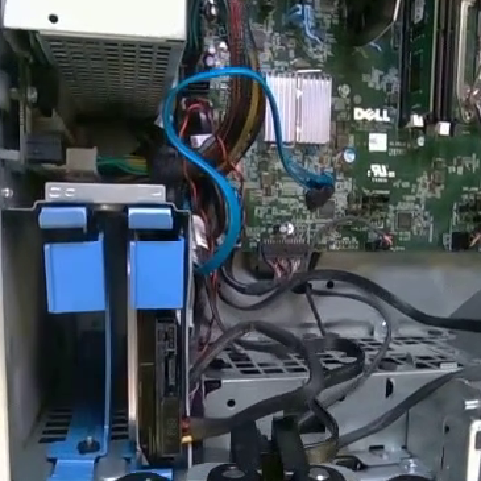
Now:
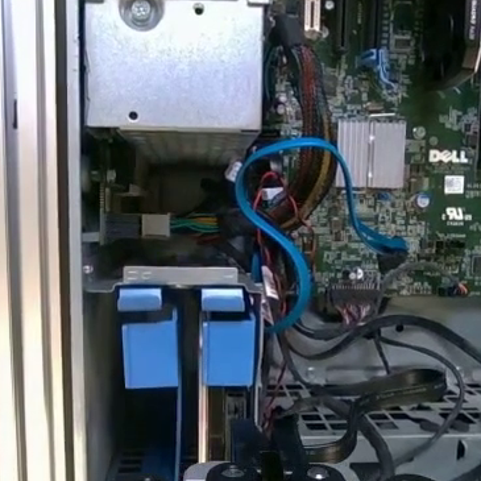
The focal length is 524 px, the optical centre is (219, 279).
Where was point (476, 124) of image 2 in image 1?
[397, 84]
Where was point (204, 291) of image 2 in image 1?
[131, 210]
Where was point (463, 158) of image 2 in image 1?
[385, 117]
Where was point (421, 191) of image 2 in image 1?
[347, 147]
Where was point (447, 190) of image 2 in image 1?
[371, 147]
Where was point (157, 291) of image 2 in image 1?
[81, 209]
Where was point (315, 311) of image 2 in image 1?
[247, 269]
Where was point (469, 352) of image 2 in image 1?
[396, 306]
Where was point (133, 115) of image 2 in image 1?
[53, 18]
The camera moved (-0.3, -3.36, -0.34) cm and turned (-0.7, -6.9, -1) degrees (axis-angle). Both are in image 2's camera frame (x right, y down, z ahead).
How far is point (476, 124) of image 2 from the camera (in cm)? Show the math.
Same point in image 1: (397, 84)
Lens distortion: small
Corrected for the turn = (397, 84) rotated by (0.7, 6.9, 1) degrees = (476, 70)
Disparity in y = 70 - 124 = -54 px
Pixels from centre = 70 - 279 = -209 px
Depth = (focal length * move down - pixels from centre * move ahead) / disparity = (524 * (-3.36) - (-209) * (-0.34)) / (-54) = (-1760.64 - 71.06) / (-54) = -1831.7 / (-54) = 33.9 cm
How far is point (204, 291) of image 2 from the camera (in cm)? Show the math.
Same point in image 1: (131, 210)
Lens distortion: small
Corrected for the turn = (131, 210) rotated by (0.7, 6.9, 1) degrees = (196, 203)
Disparity in y = 203 - 291 = -88 px
Pixels from centre = 203 - 279 = -76 px
Depth = (focal length * move down - pixels from centre * move ahead) / disparity = (524 * (-3.36) - (-76) * (-0.34)) / (-88) = (-1760.64 - 25.84) / (-88) = -1786.48 / (-88) = 20.3 cm
